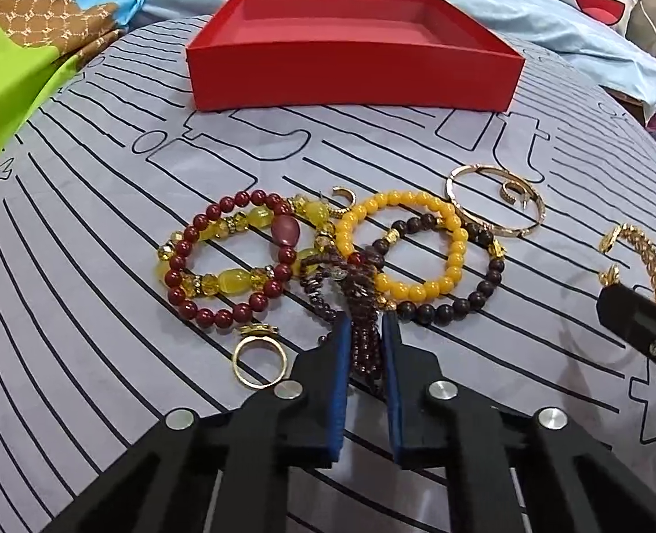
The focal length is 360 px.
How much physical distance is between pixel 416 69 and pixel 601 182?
0.160m

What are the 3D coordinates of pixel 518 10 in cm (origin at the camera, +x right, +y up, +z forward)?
(33.0, 44.9, 44.2)

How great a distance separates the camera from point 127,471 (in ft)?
0.182

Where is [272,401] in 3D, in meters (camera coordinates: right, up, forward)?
(-0.013, -0.031, 0.077)

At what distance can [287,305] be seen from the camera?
0.146 metres

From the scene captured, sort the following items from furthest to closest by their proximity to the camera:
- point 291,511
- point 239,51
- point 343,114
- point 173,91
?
point 173,91, point 343,114, point 239,51, point 291,511

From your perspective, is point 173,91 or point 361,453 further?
point 173,91

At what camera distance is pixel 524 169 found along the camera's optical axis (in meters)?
0.201

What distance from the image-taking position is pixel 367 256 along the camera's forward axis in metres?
0.151

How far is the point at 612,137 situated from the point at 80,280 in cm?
41.7

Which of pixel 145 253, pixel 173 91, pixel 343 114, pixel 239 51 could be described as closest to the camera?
pixel 145 253

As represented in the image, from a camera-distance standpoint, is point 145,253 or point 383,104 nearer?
point 145,253

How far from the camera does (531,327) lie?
0.139 m

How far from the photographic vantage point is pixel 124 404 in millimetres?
116

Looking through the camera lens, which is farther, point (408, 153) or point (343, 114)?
point (343, 114)

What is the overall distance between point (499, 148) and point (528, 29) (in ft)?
1.591

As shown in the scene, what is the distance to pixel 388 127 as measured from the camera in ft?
0.712

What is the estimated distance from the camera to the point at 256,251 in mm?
161

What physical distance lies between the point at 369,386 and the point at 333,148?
139 millimetres

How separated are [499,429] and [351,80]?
216mm

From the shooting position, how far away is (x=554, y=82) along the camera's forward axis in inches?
11.73

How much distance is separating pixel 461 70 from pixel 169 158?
7.92 inches

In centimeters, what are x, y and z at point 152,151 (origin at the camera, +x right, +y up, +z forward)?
(-11.4, 7.0, 20.0)
